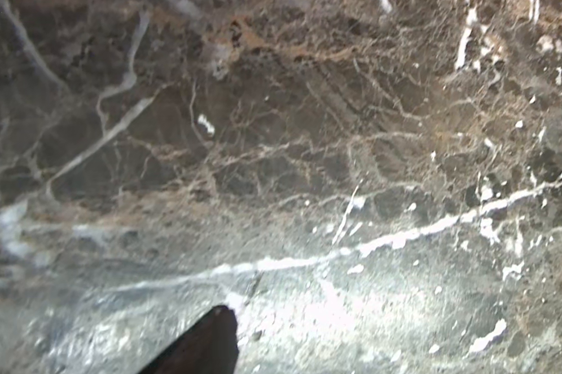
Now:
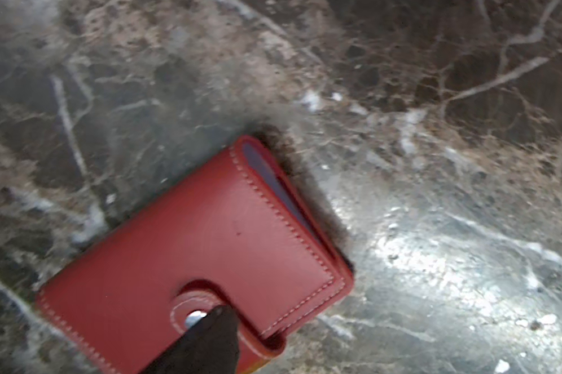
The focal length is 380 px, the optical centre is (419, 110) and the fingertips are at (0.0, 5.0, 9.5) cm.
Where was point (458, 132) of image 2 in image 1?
[80, 205]
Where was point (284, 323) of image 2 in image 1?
out of view
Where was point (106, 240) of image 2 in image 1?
out of view
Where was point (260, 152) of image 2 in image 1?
out of view
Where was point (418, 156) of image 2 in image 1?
[39, 252]
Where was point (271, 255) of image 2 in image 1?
out of view
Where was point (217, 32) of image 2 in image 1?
out of view
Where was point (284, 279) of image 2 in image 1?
out of view
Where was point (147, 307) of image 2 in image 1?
out of view
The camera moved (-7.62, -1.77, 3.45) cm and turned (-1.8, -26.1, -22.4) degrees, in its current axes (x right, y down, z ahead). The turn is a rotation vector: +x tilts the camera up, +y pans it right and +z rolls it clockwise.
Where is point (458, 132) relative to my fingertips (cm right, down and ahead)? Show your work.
Same point in image 1: (80, 205)
Lens distortion: small
Corrected for the turn = (80, 205) rotated by (1.8, 26.1, 22.4) degrees = (305, 97)
Shift in x = 305 - 458 = -153 px
Pixels from centre = 305 - 419 = -114 px
Depth = (focal length * move right - pixels from centre * move ahead) / shift = (380 * (-7.62) - (-114) * 3.45) / (-153) = (-2895.6 - (-393.3)) / (-153) = -2502.3 / (-153) = 16.4 cm
Right of the camera = (x - centre x) * depth / focal length = (458 - 419) * 16.4 / 380 = 1.7 cm
Down from the camera = (y - centre y) * depth / focal length = (132 - 110) * 16.4 / 380 = 0.9 cm
From the fingertips = (right, down, depth) - fingertips = (1.7, 0.9, 16.4) - (0.0, 5.0, 9.5) = (1.7, -4.1, 6.9) cm
Would closing now pinch that exact spot? no
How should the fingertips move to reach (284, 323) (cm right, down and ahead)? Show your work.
Same point in image 1: out of view, so can't triangulate
Depth ≈ 16.1 cm
Right of the camera ≈ -5.7 cm
Down from the camera ≈ 8.5 cm
From the fingertips = (right, down, depth) - fingertips = (-5.7, 8.5, 16.1) - (0.0, 5.0, 9.5) = (-5.7, 3.5, 6.6) cm
Would closing now pinch that exact spot? no
